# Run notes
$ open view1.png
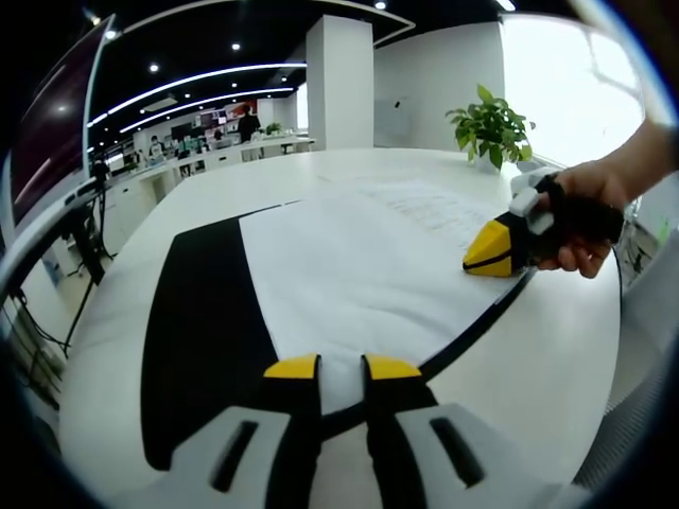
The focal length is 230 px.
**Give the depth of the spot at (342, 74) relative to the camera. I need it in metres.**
About 2.145 m.

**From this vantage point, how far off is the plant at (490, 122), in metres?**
It's roughly 0.609 m from the lens.

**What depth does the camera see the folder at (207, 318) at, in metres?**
I'd say 0.148 m.

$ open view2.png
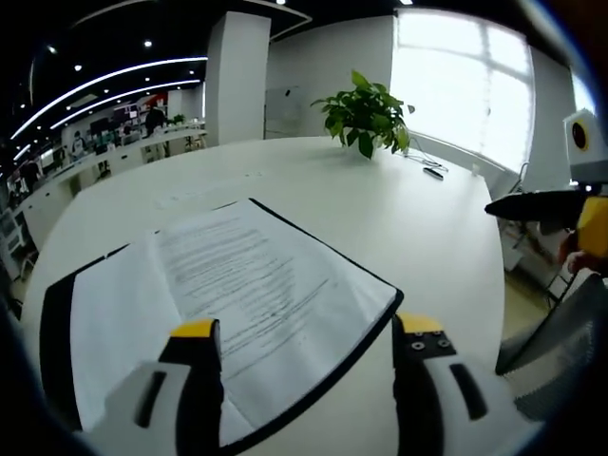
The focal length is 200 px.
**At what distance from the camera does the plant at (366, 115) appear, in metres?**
I'd estimate 0.636 m.

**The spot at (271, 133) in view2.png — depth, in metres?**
Around 3.344 m.

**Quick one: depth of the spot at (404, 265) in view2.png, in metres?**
Roughly 0.246 m from the viewpoint.

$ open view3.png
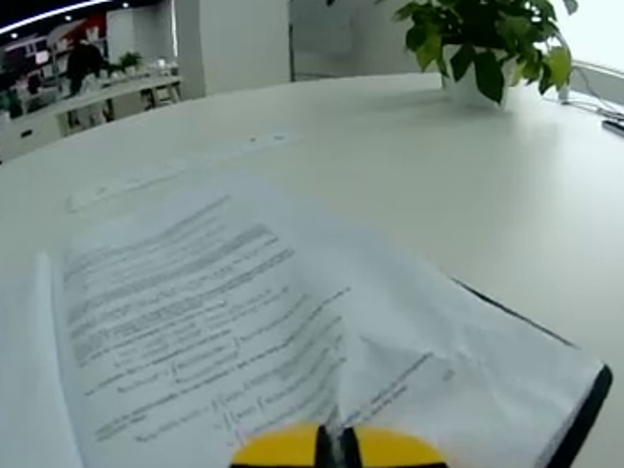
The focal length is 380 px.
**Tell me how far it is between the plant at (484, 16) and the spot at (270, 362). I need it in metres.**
It comes to 0.703 m.

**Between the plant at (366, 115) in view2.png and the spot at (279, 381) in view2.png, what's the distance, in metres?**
0.783 m

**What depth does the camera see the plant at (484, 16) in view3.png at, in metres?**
Roughly 0.557 m from the viewpoint.

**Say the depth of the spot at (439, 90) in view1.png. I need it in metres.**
2.139 m.

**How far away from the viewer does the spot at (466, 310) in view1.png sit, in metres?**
Around 0.144 m.

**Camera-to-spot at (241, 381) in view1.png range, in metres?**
About 0.108 m.

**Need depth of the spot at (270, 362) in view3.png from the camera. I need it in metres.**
Estimated at 0.145 m.

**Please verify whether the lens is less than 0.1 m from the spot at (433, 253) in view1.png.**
nope

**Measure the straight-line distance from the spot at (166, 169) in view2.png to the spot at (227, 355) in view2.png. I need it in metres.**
Close to 0.693 m.

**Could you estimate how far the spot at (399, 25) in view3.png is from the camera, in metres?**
Roughly 2.463 m from the viewpoint.

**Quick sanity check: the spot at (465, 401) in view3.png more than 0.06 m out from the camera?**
yep

